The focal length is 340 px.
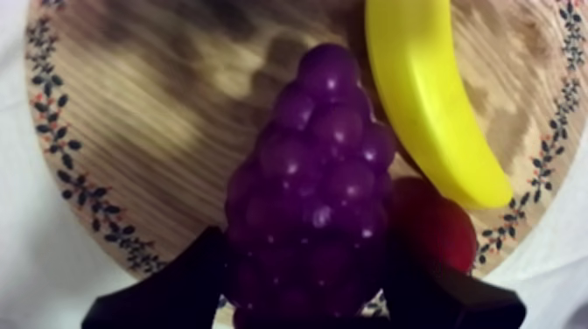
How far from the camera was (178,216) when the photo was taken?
0.169 m

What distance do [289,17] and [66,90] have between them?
11.6 cm

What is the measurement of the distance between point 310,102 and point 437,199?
80 millimetres

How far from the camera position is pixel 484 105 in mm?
160

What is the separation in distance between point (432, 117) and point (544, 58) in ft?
0.335

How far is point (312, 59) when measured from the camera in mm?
112

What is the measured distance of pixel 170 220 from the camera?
6.64 inches

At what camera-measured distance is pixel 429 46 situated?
114 millimetres

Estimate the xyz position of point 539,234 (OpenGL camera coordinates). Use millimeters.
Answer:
(181, -49, -198)

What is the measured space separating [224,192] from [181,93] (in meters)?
0.054

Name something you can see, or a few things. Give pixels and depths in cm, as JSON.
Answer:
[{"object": "small red fruit", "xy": [432, 228], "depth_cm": 13.9}, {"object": "banana", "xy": [428, 95], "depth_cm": 11.9}, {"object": "round wooden board", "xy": [157, 114], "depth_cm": 15.2}]

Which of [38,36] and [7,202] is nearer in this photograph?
[38,36]

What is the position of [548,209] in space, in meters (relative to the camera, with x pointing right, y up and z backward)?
(0.182, -0.030, -0.191)

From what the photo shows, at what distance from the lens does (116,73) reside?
0.142 m

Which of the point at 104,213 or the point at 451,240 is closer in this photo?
the point at 451,240

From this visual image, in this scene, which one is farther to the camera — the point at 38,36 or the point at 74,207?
the point at 74,207

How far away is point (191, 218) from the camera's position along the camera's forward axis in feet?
0.558

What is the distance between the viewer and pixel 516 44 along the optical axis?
14.6 centimetres
